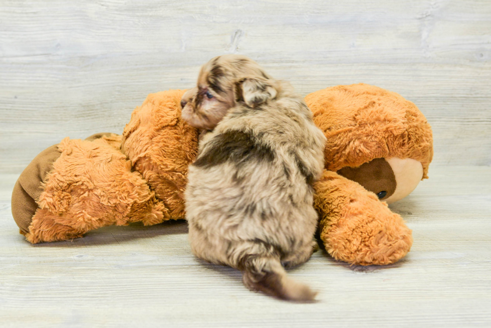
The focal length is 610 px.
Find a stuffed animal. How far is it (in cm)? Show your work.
Pixel: (171, 147)
Edge pixels: (15, 186), (430, 159)
Apparent span = √((430 − 15)² + (186 − 159)²) = 416 px
Real span ≈ 41.8 cm
Depth = focal length × real span ÷ apparent span = 610 × 41.8 ÷ 416 = 61.3 cm
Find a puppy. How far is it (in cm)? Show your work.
Pixel: (251, 175)
Edge pixels: (235, 56), (271, 295)
Apparent span = √((271 − 235)² + (295 − 56)²) = 242 px
Real span ≈ 21.1 cm
Depth = focal length × real span ÷ apparent span = 610 × 21.1 ÷ 242 = 53.2 cm
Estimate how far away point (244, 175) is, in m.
0.52
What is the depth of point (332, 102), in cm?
65.7
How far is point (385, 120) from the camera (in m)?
0.62
